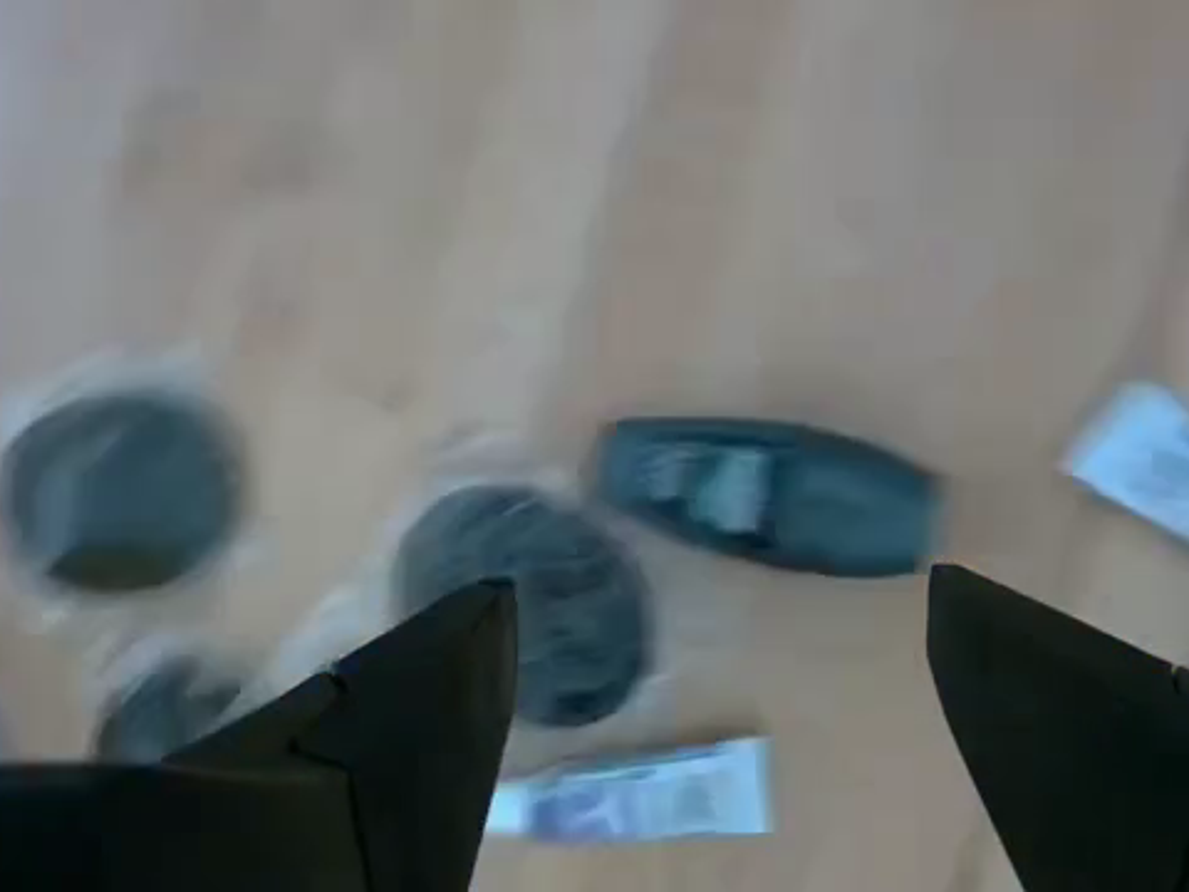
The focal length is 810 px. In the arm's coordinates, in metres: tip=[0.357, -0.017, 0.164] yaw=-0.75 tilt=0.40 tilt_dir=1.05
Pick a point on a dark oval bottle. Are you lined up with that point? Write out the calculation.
Dark oval bottle: at (766, 496)
Where the gripper would land: (721, 534)
Error right in the picture ≈ 0.014 m
Error up in the picture ≈ 0.012 m
Picture right, in the arm's axes = (cos(yaw), sin(yaw)) = (cos(-0.75), sin(-0.75)) = (0.732, -0.682)
Picture up, in the arm's axes = (-sin(yaw), cos(yaw)) = (0.682, 0.732)
Move = error right × picture right + error up × picture up = 0.014 × (0.732, -0.682) + 0.012 × (0.682, 0.732) = (0.018, -0.001) m
Target = tip + move = (0.357, -0.017) + (0.018, -0.001) = (0.375, -0.018) m
Length of the move = √(0.018² + (-0.001)²) = 0.018 m
Lined up (within 0.02 m)? 0.018 < 0.02, so yes
